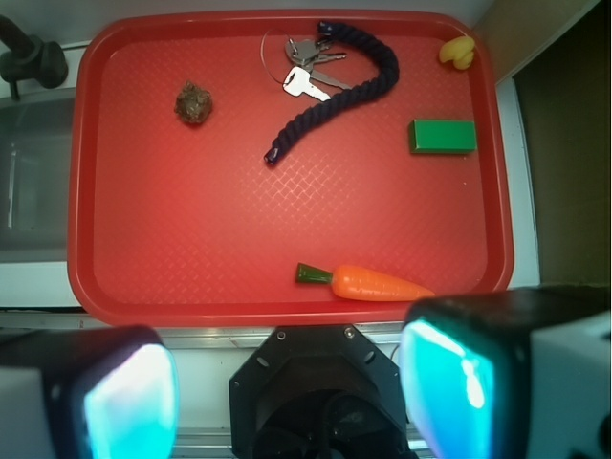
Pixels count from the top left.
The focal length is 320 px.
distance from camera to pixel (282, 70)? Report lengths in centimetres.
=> about 30.5cm
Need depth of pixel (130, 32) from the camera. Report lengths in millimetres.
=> about 294mm
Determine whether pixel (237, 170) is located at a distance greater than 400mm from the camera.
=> nope
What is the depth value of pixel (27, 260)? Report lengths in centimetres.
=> about 29.4cm
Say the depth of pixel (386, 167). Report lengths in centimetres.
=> about 30.0cm
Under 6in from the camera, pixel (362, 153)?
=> nope
